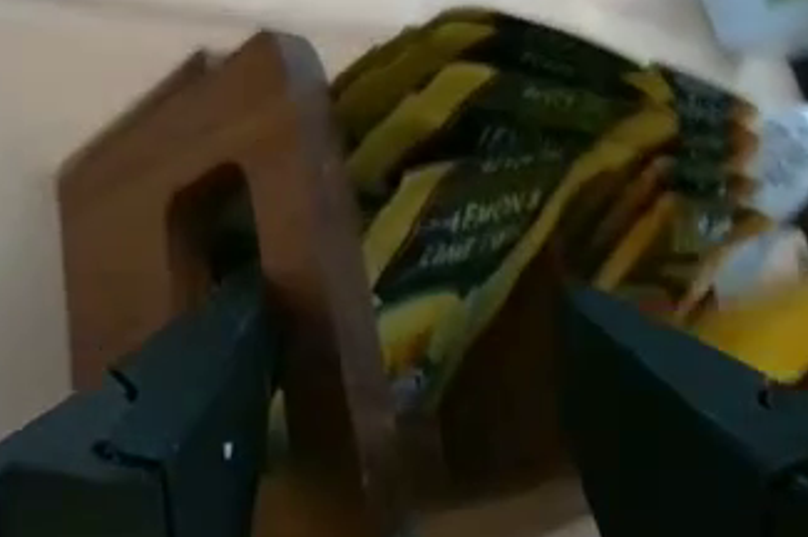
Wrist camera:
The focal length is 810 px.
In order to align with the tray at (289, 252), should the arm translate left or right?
left

